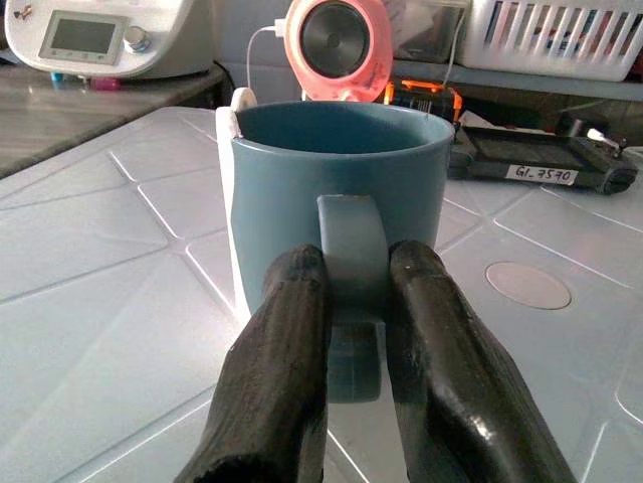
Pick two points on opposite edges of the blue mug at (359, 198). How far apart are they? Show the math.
True span ≈ 7.2 cm
Opposite edges: (225, 202), (442, 196)
Apparent span = sqrt((442 - 225)^2 + (202 - 196)^2) = 217 px
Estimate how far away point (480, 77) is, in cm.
52.1
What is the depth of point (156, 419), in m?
0.134
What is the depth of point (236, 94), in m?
0.163
